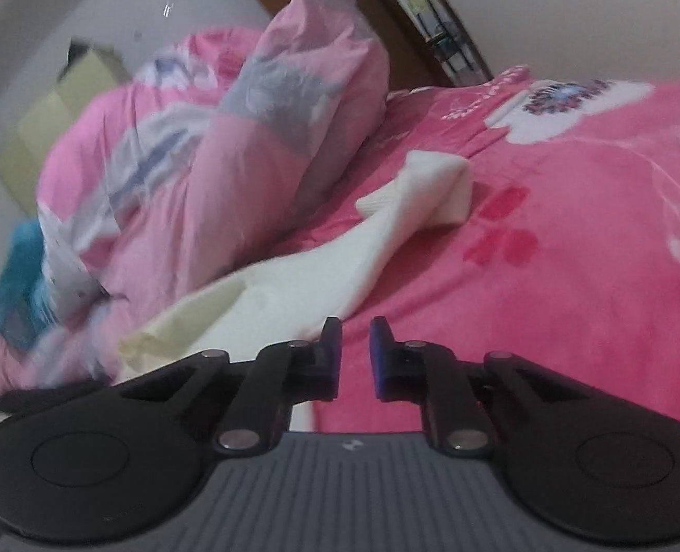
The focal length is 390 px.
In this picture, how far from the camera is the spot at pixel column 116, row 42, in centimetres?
Around 192.7 cm.

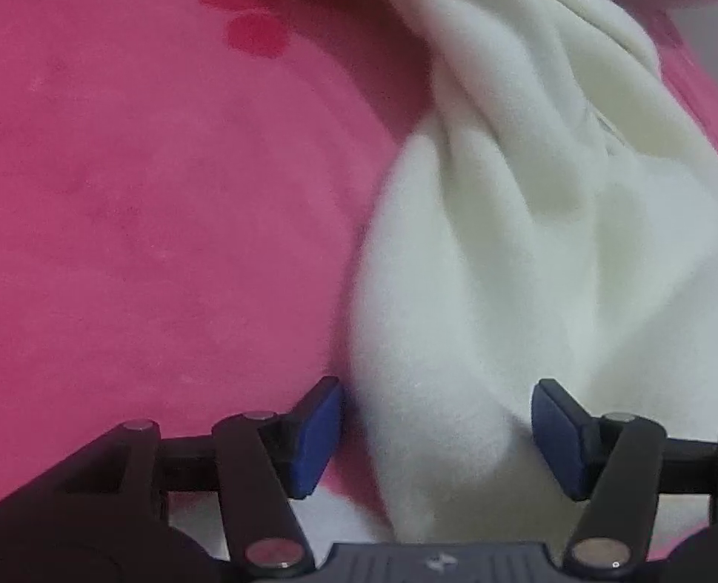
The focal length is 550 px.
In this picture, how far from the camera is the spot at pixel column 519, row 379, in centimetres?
Around 17.3 cm.

